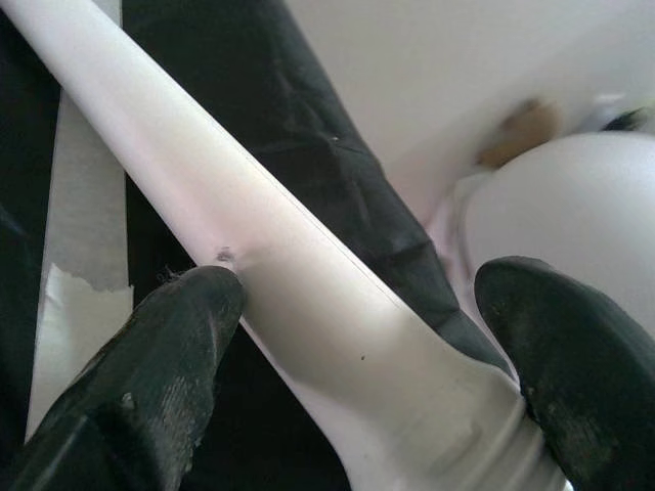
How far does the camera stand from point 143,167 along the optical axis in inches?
4.91

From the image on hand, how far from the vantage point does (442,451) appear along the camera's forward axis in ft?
0.245

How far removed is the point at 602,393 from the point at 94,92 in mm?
156

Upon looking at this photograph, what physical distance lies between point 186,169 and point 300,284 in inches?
1.93

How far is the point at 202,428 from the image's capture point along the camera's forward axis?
8.1 centimetres

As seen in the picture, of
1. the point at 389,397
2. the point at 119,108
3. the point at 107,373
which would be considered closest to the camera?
the point at 107,373

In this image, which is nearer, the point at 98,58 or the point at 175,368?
the point at 175,368

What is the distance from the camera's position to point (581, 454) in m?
0.064

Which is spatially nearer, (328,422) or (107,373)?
(107,373)

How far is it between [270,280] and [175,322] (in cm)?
3.4

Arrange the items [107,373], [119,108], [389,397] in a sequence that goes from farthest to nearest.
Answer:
[119,108], [389,397], [107,373]

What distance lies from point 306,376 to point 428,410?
28 mm

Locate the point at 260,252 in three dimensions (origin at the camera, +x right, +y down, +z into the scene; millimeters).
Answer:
(-17, 3, 104)

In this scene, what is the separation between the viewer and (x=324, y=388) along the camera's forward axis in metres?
0.090

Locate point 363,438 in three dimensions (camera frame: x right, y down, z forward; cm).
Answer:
(0.7, 4.0, 8.3)

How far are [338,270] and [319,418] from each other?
0.035m

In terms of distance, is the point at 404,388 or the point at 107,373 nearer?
the point at 107,373

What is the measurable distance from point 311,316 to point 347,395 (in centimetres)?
1.9

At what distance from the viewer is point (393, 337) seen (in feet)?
0.294

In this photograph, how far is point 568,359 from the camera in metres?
0.068

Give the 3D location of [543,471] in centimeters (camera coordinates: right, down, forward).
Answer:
(3.8, 4.1, 7.3)

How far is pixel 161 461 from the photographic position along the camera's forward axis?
6.2 cm

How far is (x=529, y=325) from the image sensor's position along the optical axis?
7.7 centimetres
